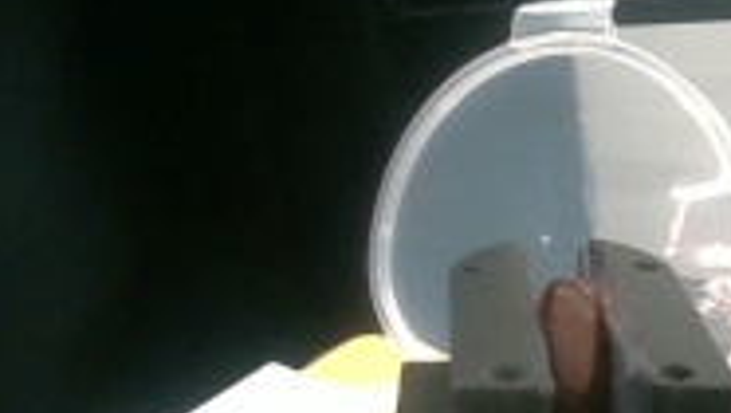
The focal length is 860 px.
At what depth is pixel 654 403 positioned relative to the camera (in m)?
0.073

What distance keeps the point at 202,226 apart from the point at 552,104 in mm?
1186

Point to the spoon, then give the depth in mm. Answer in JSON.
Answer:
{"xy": [571, 336], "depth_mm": 93}

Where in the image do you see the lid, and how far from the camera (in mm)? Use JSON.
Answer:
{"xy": [571, 167], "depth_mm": 290}

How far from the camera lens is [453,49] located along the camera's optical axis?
1565 mm

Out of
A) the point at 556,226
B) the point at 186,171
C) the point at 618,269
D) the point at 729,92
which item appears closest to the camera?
the point at 618,269

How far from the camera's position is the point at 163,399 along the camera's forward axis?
1417mm

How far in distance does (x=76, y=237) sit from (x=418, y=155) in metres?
1.057

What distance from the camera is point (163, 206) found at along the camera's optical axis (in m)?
1.389

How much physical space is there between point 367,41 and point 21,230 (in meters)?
0.650

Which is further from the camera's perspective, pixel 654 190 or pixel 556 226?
pixel 556 226

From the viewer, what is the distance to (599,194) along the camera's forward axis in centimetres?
28.0

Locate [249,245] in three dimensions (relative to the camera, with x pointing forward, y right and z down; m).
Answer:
(1.501, -0.191, 0.070)

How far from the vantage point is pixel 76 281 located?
4.298 ft

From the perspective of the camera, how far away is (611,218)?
0.275 meters

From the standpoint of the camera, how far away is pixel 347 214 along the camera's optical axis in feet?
5.382

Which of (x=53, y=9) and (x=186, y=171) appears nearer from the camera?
(x=53, y=9)

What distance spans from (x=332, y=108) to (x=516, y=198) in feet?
4.263

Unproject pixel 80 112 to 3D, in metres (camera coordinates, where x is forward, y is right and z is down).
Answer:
(1.287, -0.397, -0.131)
